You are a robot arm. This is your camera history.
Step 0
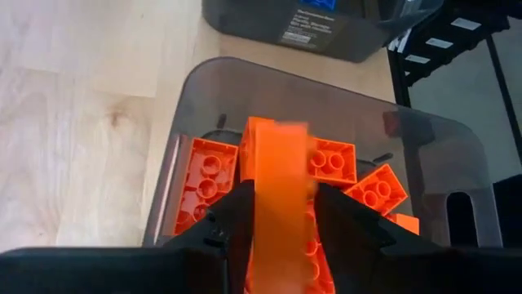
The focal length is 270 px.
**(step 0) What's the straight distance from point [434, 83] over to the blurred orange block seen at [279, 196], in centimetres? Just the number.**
165.4

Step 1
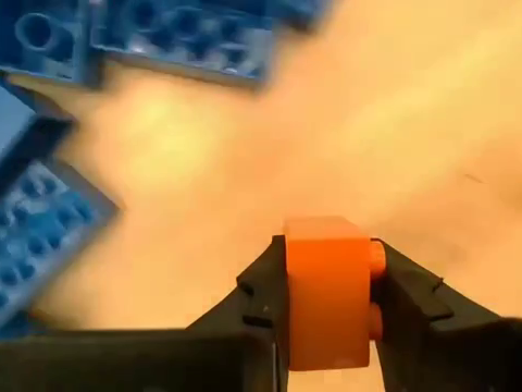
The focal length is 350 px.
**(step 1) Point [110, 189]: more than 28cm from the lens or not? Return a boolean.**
False

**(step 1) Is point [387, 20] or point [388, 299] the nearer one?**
point [388, 299]

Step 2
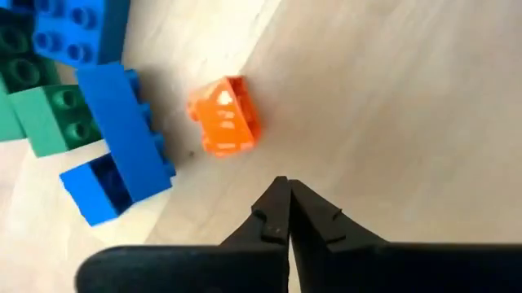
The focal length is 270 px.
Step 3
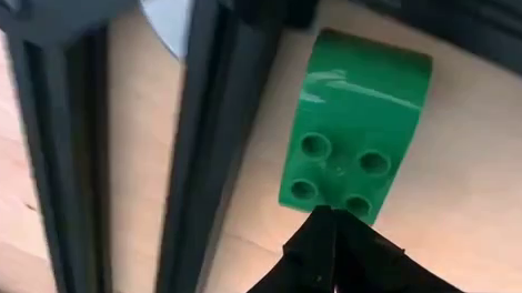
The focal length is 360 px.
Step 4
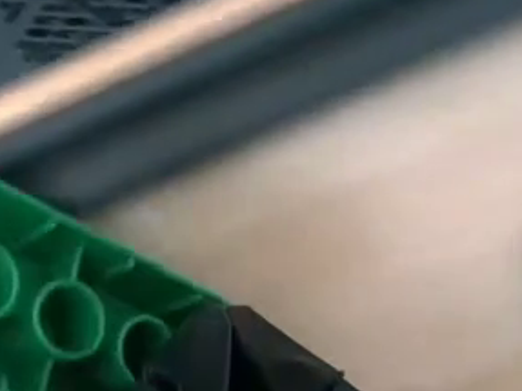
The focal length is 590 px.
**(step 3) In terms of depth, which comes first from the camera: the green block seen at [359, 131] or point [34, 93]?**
green block seen at [359, 131]

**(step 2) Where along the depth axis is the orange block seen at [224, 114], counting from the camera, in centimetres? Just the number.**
12.2

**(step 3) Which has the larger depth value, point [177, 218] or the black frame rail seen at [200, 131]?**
point [177, 218]

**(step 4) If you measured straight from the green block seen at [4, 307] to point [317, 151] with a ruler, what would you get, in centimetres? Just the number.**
7.1

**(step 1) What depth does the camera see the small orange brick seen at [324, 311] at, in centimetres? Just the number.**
8.1

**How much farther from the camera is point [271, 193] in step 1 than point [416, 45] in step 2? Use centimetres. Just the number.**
4.2

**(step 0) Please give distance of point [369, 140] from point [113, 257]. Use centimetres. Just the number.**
20.6

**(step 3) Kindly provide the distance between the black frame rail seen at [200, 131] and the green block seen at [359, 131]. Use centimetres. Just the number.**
4.9

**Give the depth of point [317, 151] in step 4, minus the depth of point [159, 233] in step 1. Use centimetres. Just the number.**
-3.6

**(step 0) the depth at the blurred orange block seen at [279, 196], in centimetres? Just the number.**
9.5

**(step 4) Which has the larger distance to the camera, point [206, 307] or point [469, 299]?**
point [469, 299]

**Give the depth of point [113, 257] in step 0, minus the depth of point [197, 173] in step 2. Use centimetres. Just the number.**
-11.8

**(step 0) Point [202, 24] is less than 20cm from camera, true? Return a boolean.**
False

